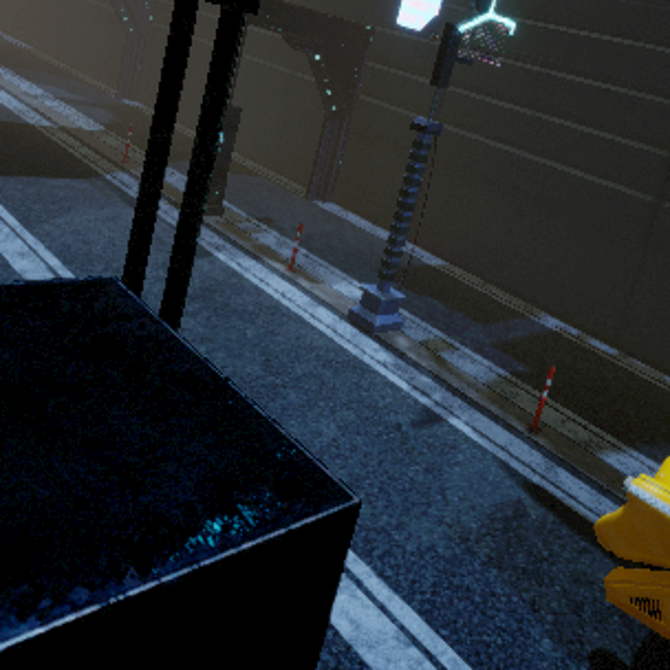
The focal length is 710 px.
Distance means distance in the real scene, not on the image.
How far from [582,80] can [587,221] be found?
2953 millimetres

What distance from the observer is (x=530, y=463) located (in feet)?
30.5

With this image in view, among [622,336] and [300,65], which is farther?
[300,65]

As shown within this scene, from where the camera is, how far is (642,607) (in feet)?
20.2

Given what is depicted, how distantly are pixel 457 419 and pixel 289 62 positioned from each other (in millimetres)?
14234

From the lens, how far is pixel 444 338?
40.7ft

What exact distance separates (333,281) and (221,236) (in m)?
2.70

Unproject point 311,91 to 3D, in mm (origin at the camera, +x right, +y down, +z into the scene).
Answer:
(-667, -7092, 19660)

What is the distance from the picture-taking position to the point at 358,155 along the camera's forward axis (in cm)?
1884

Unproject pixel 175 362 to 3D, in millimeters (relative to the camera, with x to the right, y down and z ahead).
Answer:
(-323, 39, 1571)

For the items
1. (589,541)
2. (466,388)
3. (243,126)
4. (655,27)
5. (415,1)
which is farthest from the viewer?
(243,126)

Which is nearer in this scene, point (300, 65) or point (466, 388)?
point (466, 388)

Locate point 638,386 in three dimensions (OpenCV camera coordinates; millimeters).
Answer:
(5383, 861, 12331)

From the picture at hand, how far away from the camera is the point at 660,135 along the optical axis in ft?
40.6

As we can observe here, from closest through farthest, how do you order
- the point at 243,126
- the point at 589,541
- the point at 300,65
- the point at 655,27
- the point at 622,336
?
1. the point at 589,541
2. the point at 655,27
3. the point at 622,336
4. the point at 300,65
5. the point at 243,126

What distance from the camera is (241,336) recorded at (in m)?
10.8

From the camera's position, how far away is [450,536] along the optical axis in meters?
7.71

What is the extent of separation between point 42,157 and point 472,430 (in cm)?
1266

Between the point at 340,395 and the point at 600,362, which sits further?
the point at 600,362

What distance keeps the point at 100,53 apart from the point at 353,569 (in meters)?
28.6

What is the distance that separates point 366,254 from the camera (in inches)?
625

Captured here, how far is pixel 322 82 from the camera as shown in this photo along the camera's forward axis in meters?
17.6

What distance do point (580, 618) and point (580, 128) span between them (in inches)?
388
